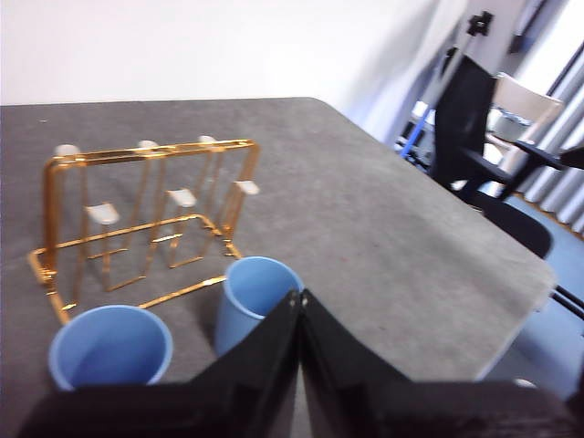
sideways move needed to align with the cups @ (109,345), in mm? Leave out the unit. Positive means right.
=> -160
In the wrist cam, what up/down offset separates the end effector's pointing axis from the cups @ (109,345), in mm? Leave out the unit. Positive means down.
=> 151
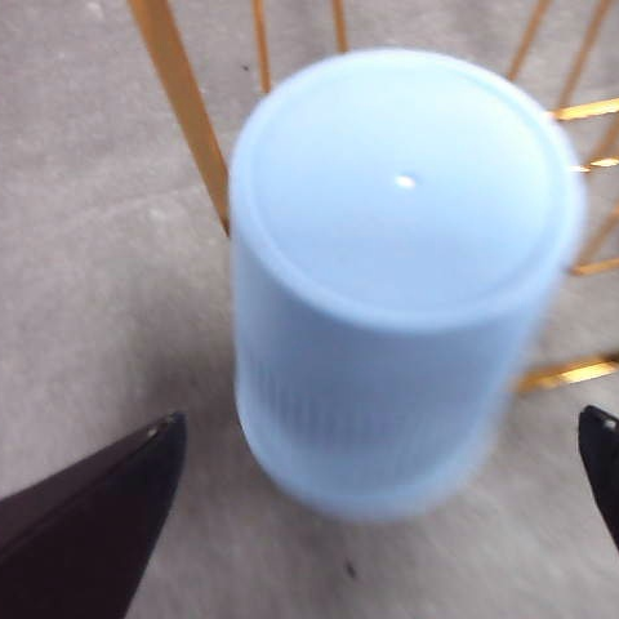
In the wrist cam, what up/down offset separates the end effector's pointing axis from the cup @ (399,277), in mm? Leave out the unit. Use signs: + is down.
=> -44
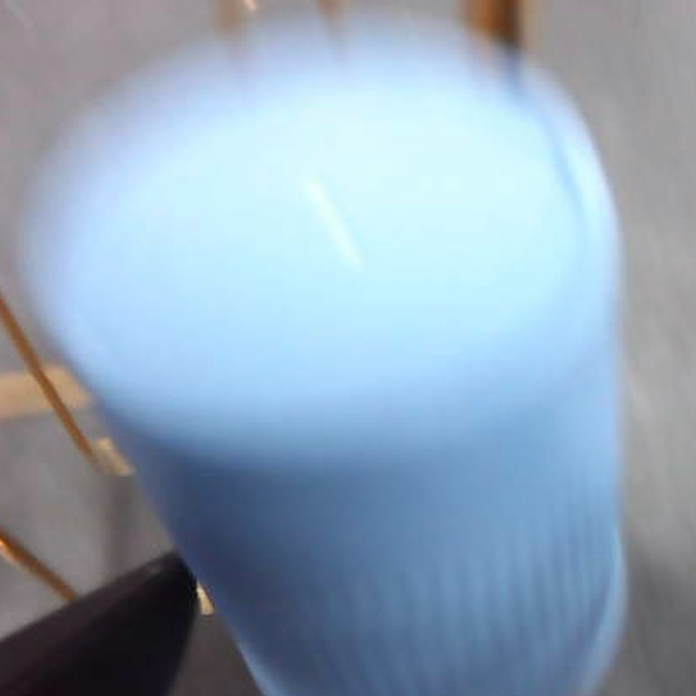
In the wrist cam, what up/down offset separates the end effector's pointing axis from the cup @ (363,392), in mm? Leave out the unit. Positive means down.
=> -46
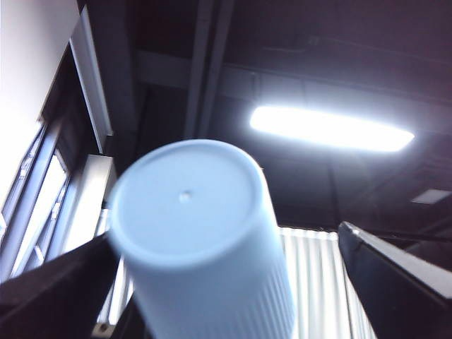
In the wrist cam, what up/down offset separates the end effector's pointing axis from the pale blue ribbed cup @ (198,232), in mm? Leave out the unit. Count down as positive.
=> -22
